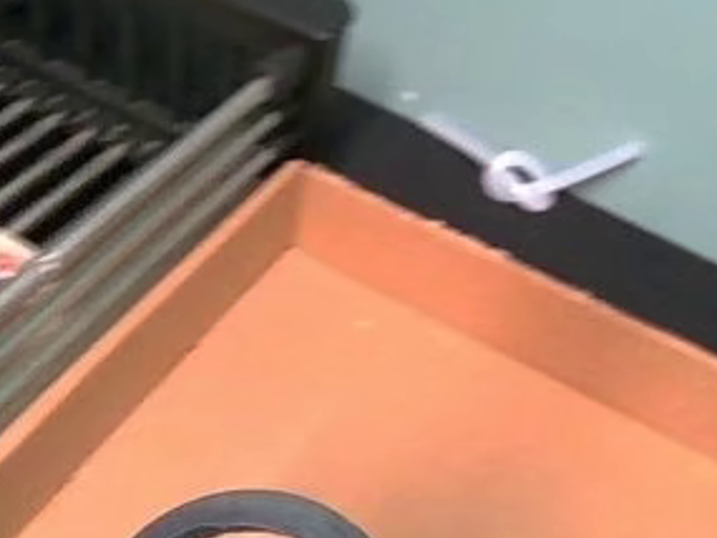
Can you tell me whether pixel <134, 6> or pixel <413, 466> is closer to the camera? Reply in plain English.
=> Between pixel <134, 6> and pixel <413, 466>, the one that comes first in depth is pixel <413, 466>.
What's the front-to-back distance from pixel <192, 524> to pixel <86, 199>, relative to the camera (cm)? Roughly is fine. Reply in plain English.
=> The difference in camera distance, pixel <86, 199> minus pixel <192, 524>, is 20 centimeters.
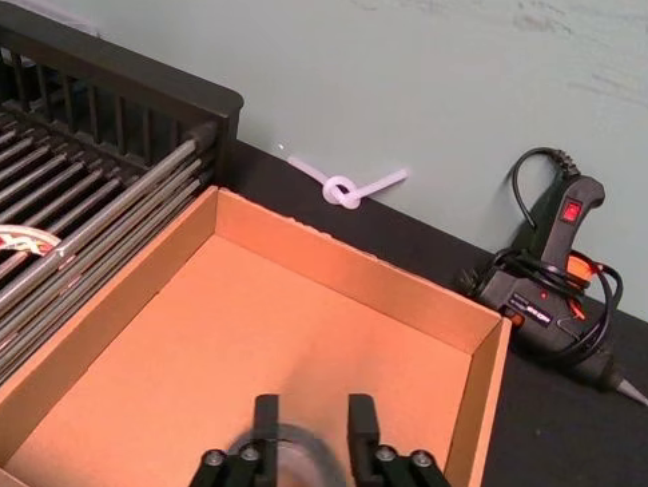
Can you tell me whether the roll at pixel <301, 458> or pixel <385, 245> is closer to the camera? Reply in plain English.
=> Between the roll at pixel <301, 458> and pixel <385, 245>, the one that comes first in depth is the roll at pixel <301, 458>.
